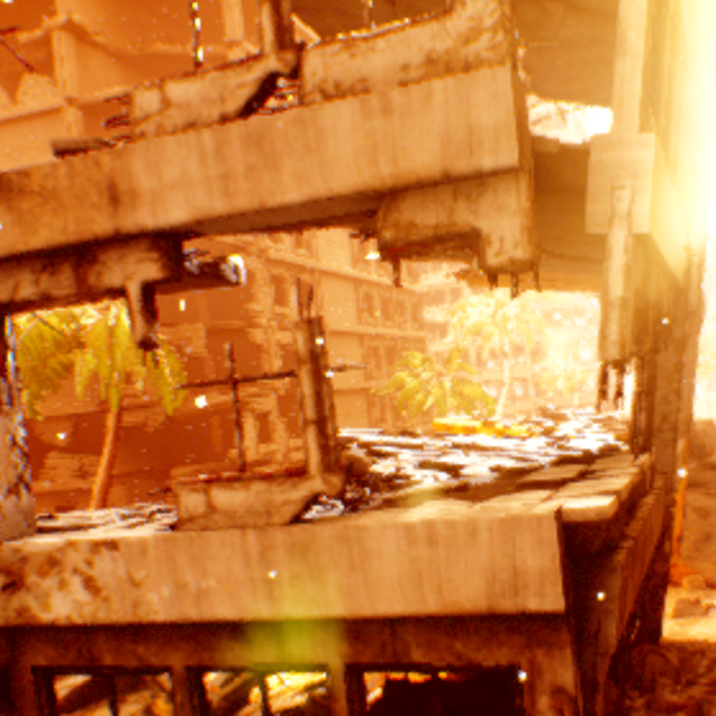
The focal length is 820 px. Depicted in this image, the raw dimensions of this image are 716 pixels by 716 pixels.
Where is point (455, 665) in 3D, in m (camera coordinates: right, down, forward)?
(0.74, 2.25, 5.81)

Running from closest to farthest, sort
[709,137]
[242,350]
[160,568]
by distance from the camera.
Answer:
[160,568], [709,137], [242,350]

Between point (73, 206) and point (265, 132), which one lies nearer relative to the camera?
point (265, 132)

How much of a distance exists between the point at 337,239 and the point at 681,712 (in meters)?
40.2

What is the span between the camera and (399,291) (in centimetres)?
5355

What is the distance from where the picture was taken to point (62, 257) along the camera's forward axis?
23.7 ft

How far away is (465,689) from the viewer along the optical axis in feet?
25.4

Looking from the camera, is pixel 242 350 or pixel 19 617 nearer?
pixel 19 617

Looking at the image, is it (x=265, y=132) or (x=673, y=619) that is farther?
(x=673, y=619)

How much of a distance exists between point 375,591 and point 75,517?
4.77 metres

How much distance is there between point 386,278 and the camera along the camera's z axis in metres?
50.8

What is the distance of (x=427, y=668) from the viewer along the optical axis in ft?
19.4

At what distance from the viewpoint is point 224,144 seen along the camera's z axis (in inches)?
253

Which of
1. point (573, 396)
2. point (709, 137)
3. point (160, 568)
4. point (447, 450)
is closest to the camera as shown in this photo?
point (160, 568)

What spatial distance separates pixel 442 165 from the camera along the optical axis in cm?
568

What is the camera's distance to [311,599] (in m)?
6.10

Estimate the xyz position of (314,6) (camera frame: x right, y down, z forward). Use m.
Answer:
(-0.42, -4.28, 10.61)

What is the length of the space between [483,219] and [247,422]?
103 feet

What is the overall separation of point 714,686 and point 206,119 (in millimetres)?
7824

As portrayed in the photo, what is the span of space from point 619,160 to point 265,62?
2695 millimetres

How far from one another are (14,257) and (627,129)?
4964 mm

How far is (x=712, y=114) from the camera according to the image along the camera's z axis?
1389 centimetres

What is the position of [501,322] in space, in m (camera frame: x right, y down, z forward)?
(10.37, -2.41, 56.67)
